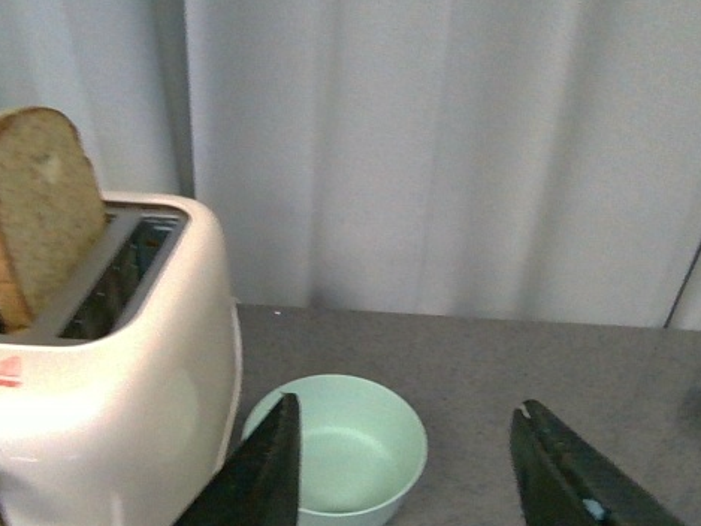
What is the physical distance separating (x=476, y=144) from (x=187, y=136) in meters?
0.243

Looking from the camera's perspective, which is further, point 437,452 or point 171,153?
point 171,153

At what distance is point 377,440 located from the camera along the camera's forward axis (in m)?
0.435

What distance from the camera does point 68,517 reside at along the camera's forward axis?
10.07 inches

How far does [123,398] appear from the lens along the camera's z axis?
25.1 centimetres

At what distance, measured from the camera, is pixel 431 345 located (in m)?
0.566

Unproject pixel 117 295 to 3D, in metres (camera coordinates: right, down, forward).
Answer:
(-0.130, 0.018, 0.332)

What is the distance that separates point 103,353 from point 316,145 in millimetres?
296

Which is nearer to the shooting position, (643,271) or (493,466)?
(493,466)

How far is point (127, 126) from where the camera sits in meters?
0.476

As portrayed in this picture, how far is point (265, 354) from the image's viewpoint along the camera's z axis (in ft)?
1.762

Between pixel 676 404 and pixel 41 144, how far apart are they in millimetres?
524

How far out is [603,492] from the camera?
0.073 meters

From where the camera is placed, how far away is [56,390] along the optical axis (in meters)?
0.244

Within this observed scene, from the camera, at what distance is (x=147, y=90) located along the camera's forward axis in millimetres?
468

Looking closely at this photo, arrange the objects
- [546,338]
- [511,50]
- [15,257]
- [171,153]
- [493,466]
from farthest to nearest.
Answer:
[546,338], [171,153], [511,50], [493,466], [15,257]

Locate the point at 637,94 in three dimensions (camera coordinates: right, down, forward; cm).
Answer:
(23.2, -13.5, 48.6)

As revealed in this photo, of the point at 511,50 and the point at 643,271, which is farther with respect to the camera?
the point at 643,271

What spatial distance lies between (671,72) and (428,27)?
200mm

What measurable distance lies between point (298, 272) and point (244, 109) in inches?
6.80

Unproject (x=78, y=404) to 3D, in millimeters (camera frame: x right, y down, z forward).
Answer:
(-112, 58, 242)

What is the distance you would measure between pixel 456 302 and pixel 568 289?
110 millimetres

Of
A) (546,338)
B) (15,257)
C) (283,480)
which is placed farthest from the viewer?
(546,338)
